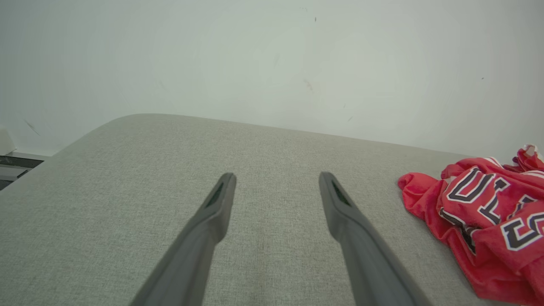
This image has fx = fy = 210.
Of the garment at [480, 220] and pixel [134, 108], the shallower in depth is the garment at [480, 220].
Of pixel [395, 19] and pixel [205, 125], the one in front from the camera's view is pixel [205, 125].
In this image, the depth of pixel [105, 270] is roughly 6.6 in.
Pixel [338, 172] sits 13.0 in from the camera.
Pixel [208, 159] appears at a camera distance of 12.3 in.
